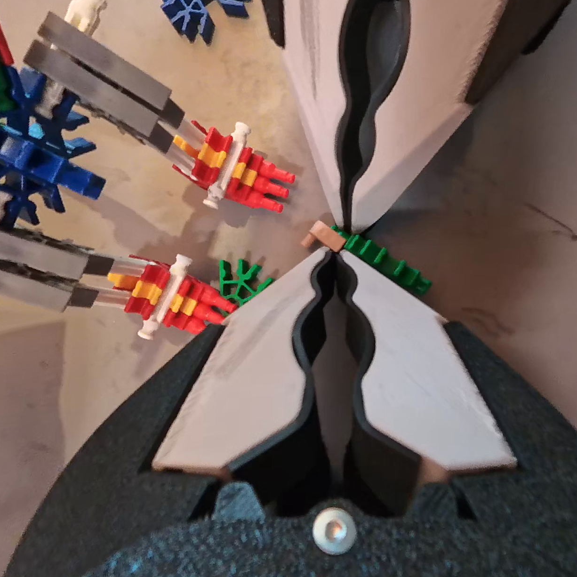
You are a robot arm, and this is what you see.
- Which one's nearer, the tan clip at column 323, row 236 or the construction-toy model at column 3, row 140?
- The construction-toy model
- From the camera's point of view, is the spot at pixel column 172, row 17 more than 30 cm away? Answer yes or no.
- No
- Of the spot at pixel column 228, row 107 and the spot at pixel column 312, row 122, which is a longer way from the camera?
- The spot at pixel column 228, row 107
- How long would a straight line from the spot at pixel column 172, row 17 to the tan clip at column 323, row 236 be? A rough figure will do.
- 12 cm
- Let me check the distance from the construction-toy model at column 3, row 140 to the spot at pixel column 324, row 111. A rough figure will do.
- 8 cm
